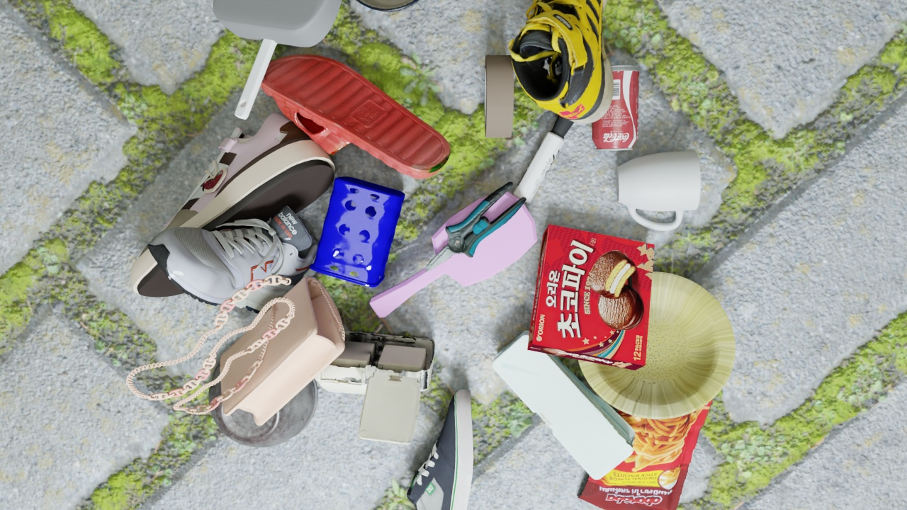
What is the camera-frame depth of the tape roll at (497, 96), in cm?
75.8
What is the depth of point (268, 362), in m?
0.660
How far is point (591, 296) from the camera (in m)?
0.773
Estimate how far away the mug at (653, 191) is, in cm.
79.4
